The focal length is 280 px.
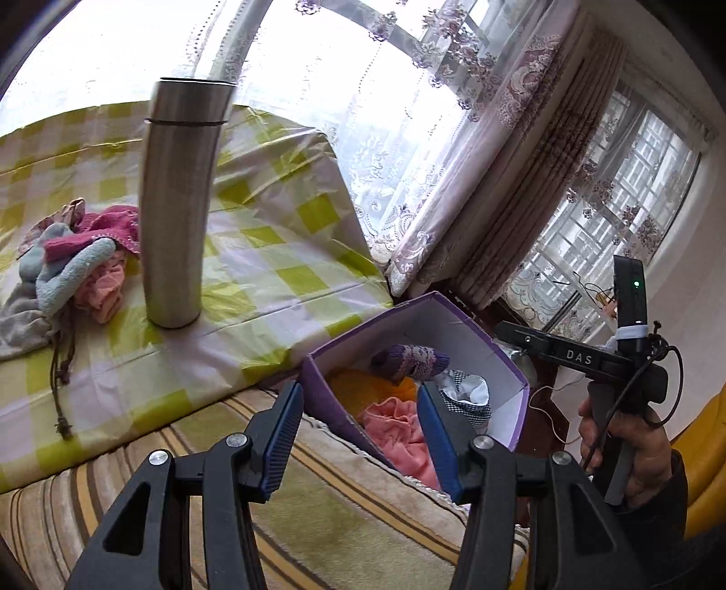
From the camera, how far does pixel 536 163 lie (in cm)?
124.6

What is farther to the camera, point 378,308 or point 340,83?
point 340,83

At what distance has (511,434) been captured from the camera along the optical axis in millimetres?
327

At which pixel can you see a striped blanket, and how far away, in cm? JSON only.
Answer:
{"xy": [318, 522], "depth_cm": 12.2}

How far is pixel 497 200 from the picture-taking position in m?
1.413

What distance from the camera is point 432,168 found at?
112.7 cm

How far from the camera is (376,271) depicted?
44.4cm

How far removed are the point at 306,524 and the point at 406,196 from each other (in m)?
1.312

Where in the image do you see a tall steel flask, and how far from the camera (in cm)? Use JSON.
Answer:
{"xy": [177, 204], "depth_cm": 15.6}

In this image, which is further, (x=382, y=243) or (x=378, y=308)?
(x=382, y=243)

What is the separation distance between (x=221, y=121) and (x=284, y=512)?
0.244 m

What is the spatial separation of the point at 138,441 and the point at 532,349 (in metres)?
0.325

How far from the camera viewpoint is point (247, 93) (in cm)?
55.2

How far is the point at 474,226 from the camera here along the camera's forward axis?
1459 mm

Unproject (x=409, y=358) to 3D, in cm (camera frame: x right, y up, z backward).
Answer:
(7.7, -6.7, -40.9)

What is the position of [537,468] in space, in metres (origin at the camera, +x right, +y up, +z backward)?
(0.054, -0.047, -0.062)

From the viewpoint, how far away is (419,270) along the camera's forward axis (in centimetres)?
135.8

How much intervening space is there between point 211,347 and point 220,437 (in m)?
0.101

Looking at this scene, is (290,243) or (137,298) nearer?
(137,298)
